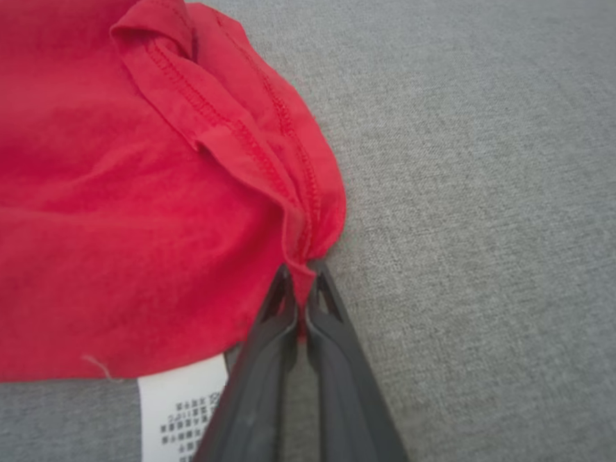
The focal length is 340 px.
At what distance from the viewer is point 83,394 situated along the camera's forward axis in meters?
0.090

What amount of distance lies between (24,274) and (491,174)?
0.147m

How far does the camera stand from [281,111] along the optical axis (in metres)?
0.125

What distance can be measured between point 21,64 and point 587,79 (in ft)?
0.797

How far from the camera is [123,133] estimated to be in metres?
0.123

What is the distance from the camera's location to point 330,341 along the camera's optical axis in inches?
2.79

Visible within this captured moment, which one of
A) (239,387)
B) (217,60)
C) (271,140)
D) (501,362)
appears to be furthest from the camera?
(217,60)

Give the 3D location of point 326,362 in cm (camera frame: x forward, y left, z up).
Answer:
(6.8, -0.4, -2.7)

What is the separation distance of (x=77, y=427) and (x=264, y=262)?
0.213 feet

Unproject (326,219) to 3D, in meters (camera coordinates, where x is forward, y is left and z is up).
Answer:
(0.107, -0.006, 0.004)

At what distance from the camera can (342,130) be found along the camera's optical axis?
134 millimetres

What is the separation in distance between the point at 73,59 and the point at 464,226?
0.166m

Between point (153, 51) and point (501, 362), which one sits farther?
point (153, 51)

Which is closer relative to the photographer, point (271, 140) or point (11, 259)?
point (11, 259)

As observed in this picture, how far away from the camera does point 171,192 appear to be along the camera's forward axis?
0.113 m

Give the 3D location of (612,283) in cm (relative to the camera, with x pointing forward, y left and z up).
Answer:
(9.6, -9.0, -1.5)

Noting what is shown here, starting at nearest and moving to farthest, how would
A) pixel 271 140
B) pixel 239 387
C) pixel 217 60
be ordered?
pixel 239 387 < pixel 271 140 < pixel 217 60

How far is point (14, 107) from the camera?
123mm

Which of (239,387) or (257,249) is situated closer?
(239,387)

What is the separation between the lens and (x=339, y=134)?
0.132 meters

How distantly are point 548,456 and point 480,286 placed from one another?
4.3 centimetres

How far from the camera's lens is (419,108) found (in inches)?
5.48

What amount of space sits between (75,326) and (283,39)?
16.0 cm
